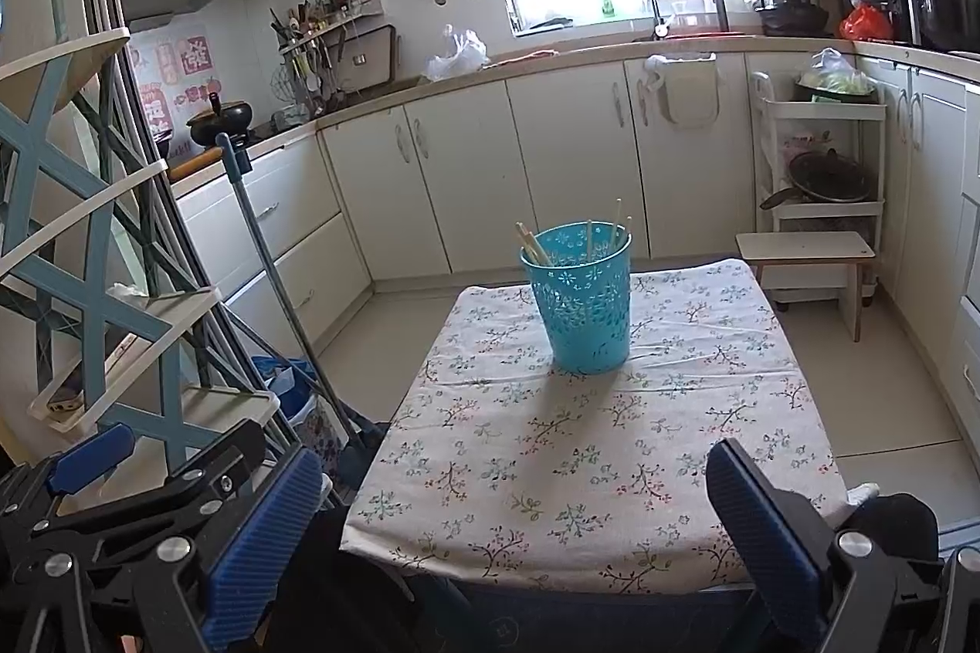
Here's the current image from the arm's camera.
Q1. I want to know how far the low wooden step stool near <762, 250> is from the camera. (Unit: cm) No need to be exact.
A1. ~111 centimetres.

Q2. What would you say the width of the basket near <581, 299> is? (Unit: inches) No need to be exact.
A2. ~4 inches.

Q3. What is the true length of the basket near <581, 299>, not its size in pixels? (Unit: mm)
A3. ~194 millimetres.

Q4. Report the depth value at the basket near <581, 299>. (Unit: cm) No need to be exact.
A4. ~53 centimetres.

